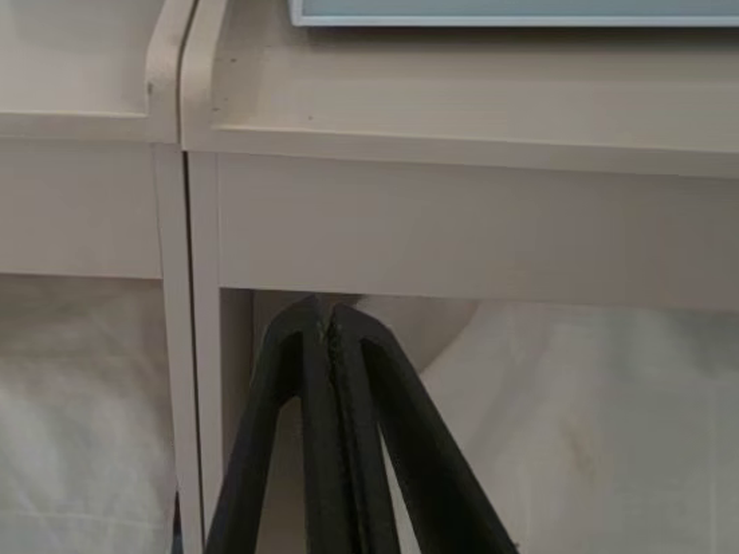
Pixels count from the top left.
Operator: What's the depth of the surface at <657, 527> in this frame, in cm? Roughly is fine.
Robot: Roughly 74 centimetres from the viewpoint.
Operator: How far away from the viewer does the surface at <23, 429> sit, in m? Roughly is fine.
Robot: About 0.68 metres from the camera.
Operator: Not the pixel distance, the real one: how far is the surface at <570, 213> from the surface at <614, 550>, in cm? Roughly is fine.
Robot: That's roughly 40 centimetres.
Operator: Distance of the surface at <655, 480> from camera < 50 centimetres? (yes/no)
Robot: No.
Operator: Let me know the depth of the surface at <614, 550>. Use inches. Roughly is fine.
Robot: It's about 29 inches away.
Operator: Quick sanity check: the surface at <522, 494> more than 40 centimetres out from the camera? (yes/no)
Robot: Yes.
